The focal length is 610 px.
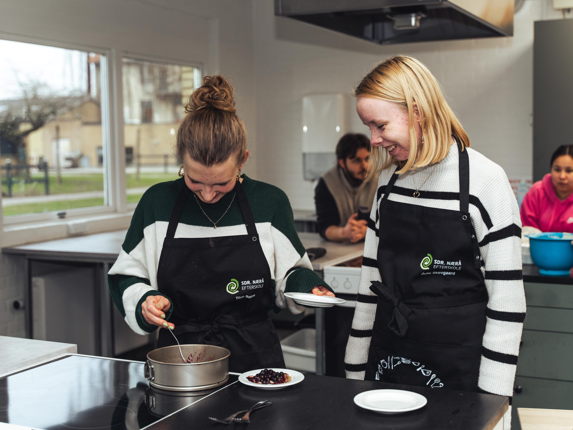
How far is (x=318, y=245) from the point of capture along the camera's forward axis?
358 centimetres

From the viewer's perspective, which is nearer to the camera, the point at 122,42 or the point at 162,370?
the point at 162,370

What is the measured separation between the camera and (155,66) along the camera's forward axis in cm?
527

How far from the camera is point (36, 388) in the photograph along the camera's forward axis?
4.61 feet

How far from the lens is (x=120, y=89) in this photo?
481cm

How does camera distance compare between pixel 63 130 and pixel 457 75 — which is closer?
pixel 63 130

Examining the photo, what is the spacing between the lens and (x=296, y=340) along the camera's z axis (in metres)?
3.59

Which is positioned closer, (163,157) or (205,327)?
(205,327)

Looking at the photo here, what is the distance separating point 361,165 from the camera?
3546mm

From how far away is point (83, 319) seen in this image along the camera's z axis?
4108mm

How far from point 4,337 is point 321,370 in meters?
1.53

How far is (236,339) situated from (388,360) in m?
0.42

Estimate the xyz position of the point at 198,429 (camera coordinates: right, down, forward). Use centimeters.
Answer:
(-16, 40, 113)

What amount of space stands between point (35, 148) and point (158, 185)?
9.26ft

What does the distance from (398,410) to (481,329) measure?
1.68 feet

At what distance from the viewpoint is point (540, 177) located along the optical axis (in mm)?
4403

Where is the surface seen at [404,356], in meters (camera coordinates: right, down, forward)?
(0.31, 0.38, 1.62)

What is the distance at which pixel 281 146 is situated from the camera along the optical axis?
20.4 feet

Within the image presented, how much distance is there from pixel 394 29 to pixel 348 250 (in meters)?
1.26

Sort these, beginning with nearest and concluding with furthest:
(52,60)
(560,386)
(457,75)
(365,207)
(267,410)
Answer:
(267,410) → (560,386) → (365,207) → (52,60) → (457,75)

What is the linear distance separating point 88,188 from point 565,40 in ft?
12.0

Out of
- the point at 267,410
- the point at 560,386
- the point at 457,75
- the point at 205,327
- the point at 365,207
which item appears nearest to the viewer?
the point at 267,410

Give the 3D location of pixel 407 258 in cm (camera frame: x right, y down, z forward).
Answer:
(32, 12, 161)
